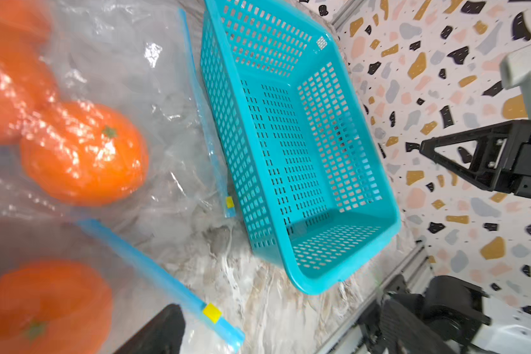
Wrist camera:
Question: Should the hand be moved left or right to match up with the orange at [84, 149]?
Answer: Pretty sure it's left.

Question: Should the hand be moved left or right to match up with the teal basket at [319, 208]?
Answer: Pretty sure it's right.

Question: How far from the camera would you say the orange at [84, 149] is, in cm?
Answer: Depth: 14.2 cm.

Question: How far forward is the teal basket at [319, 208], measured from the fingertips along where the gripper points, in cm?
Answer: Roughly 27.6 cm ahead of the tips.

Question: End effector frame, image vertical: up or down toward the orange at [84, 149]?
Answer: Go up to aim at the orange at [84, 149].

